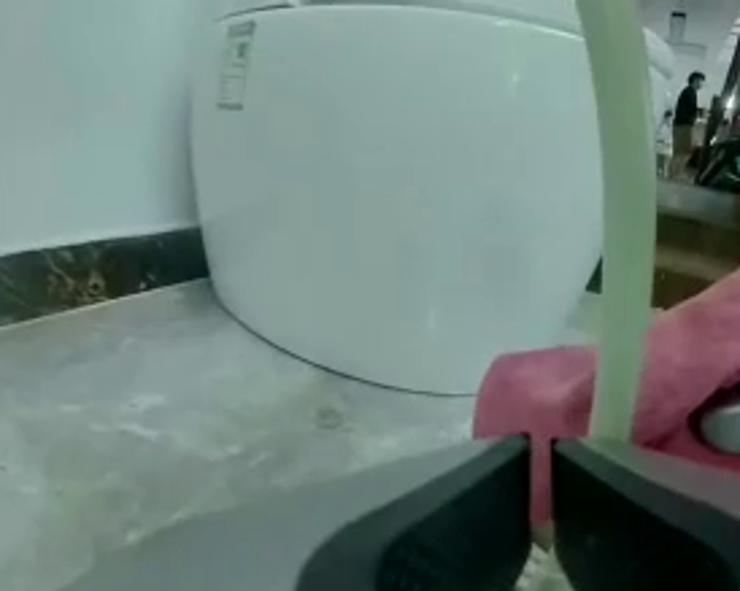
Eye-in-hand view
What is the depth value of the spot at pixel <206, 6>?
Around 588 mm
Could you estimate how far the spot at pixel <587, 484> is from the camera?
Around 86 mm
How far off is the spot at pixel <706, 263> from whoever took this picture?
Around 881 mm
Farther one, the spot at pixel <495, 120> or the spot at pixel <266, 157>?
The spot at pixel <266, 157>
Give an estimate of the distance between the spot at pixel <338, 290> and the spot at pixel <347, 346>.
Around 71 mm
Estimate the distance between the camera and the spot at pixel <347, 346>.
Around 496 mm
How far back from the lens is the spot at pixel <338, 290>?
Around 470 mm
